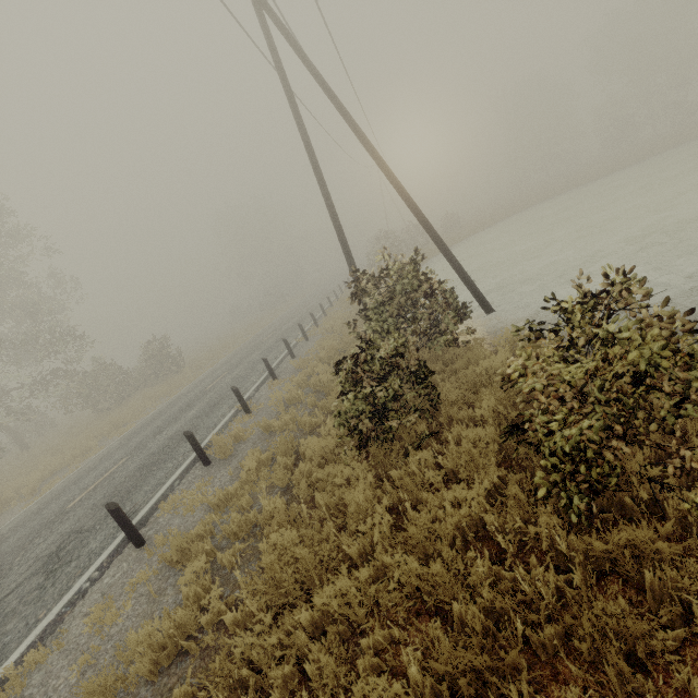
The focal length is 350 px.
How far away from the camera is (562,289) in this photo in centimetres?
1077

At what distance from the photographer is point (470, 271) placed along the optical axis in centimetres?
1919

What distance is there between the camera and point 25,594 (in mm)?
6457

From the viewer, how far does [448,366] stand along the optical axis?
815cm

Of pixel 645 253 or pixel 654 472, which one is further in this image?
pixel 645 253

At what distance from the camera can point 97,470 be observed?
1182 centimetres

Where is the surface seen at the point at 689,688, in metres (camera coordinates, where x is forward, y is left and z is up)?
(2.42, -2.36, -2.35)

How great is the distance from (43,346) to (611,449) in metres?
25.5

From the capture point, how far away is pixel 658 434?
4023 millimetres

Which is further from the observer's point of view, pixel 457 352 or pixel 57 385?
pixel 57 385

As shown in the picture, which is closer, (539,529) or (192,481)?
(539,529)

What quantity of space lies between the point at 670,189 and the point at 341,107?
18.0m

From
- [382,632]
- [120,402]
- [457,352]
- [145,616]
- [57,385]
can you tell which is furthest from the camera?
[120,402]

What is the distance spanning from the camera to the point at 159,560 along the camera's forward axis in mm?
5941

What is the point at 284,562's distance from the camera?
448cm

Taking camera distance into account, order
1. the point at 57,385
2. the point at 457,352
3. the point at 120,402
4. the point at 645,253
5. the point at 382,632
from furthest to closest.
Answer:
the point at 120,402 → the point at 57,385 → the point at 645,253 → the point at 457,352 → the point at 382,632

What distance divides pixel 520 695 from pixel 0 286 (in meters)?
27.3

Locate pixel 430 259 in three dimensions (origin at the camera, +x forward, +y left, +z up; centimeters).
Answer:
(3020, -703, 779)

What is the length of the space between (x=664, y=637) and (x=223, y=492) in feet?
20.9

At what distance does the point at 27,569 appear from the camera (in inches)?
286
